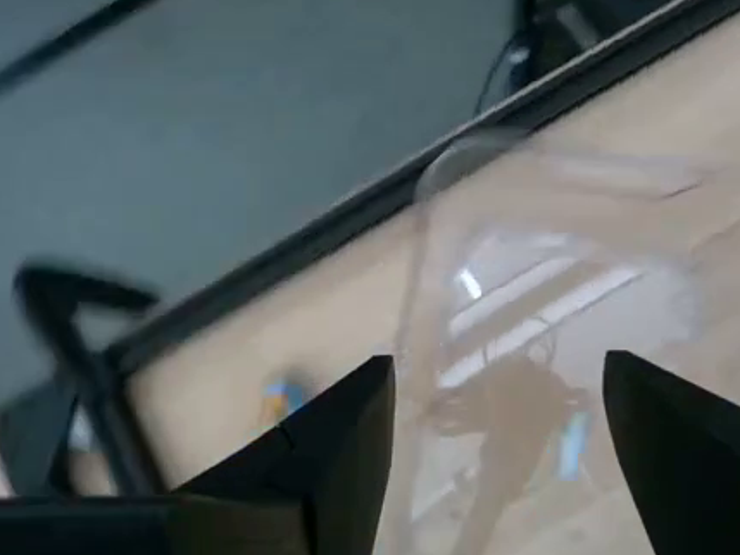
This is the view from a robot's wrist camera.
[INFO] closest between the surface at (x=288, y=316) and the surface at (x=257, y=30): The surface at (x=288, y=316)
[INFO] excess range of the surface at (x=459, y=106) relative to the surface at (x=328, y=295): 0.88 metres
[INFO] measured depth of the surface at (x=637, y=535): 0.30 metres
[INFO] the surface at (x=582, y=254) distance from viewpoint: 0.33 metres
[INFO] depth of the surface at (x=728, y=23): 0.33 metres
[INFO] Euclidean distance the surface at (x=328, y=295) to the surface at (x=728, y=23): 0.31 metres
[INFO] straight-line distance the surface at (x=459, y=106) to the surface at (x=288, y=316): 1.01 metres
